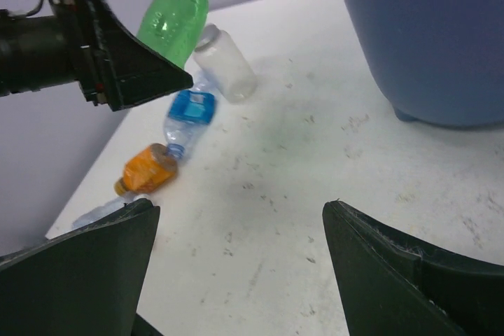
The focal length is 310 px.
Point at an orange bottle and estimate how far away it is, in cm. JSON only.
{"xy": [152, 168], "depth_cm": 51.3}
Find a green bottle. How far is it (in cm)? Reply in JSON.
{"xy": [172, 24], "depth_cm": 30.9}
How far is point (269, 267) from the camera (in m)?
0.36
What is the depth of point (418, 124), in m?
0.36
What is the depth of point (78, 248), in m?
0.08
